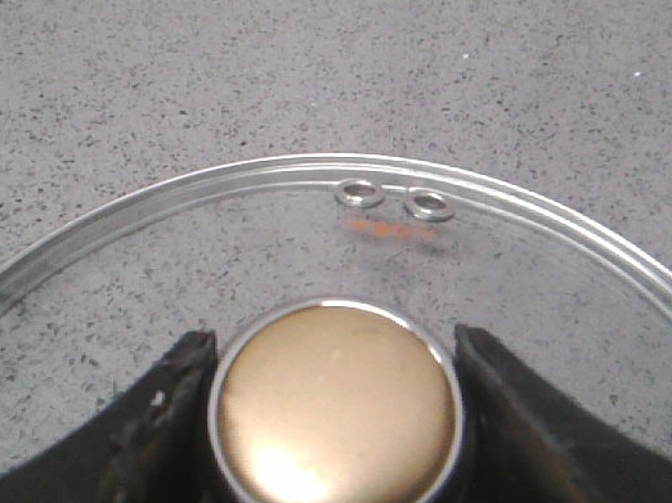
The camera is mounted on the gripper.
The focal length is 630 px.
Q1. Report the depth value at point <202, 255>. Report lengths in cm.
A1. Looks like 21.4 centimetres.

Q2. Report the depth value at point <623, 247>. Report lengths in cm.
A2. Looks like 21.8 centimetres.

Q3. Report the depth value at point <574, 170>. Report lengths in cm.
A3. Looks like 24.5 centimetres.

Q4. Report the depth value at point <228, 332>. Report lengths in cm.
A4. Looks like 19.4 centimetres.

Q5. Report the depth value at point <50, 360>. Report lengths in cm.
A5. Looks like 18.5 centimetres.

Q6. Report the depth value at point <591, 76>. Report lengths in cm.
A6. Looks like 28.6 centimetres.

